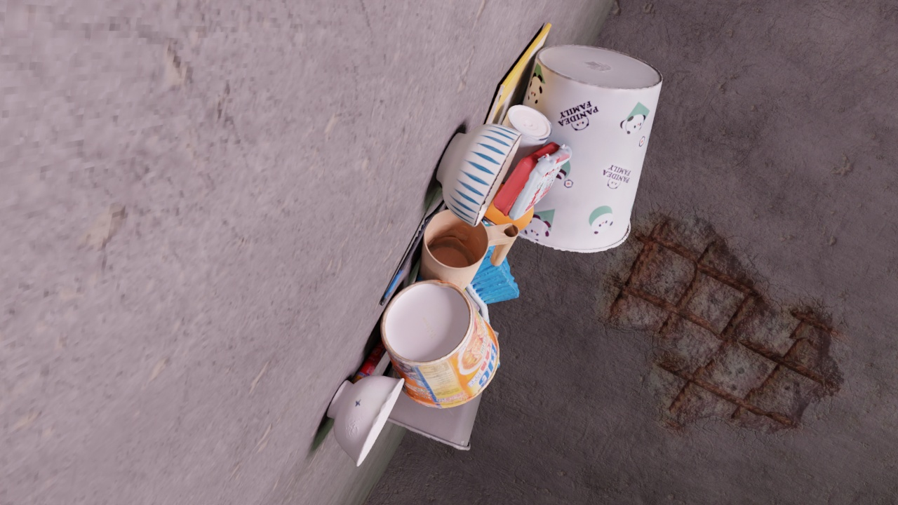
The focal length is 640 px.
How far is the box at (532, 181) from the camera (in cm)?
81.7
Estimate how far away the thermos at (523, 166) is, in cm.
94.8
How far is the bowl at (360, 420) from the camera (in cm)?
79.4
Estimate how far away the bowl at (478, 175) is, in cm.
71.9
